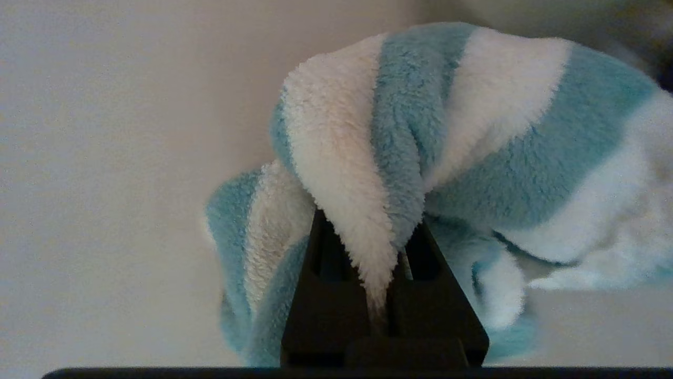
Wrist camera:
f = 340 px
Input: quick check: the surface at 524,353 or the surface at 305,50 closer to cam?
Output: surface at 524,353
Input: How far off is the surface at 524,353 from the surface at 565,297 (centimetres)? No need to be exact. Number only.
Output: 5
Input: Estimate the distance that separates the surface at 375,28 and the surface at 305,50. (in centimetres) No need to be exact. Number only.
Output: 5
